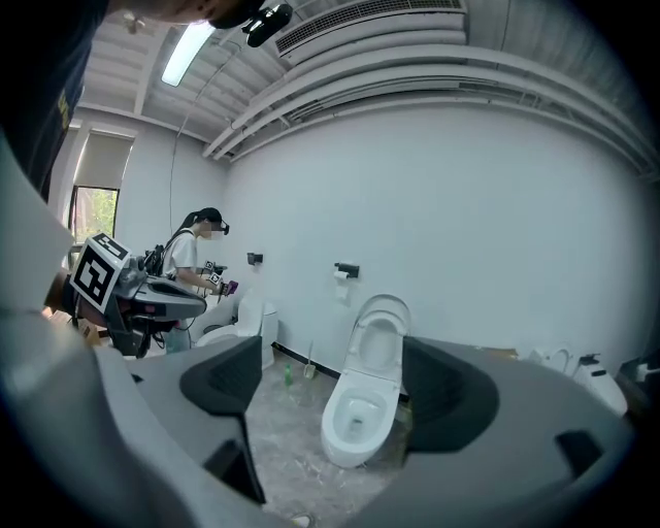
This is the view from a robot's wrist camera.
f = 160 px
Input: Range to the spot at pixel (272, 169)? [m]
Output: 1.609 meters
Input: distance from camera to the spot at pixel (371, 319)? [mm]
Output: 924 millimeters
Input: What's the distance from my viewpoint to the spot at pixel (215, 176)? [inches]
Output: 79.0 inches
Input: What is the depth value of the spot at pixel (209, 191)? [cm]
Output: 199.3 centimeters
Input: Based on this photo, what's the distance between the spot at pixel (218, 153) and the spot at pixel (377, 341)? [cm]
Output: 300.1 centimeters
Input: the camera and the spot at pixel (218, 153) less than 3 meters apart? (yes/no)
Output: yes
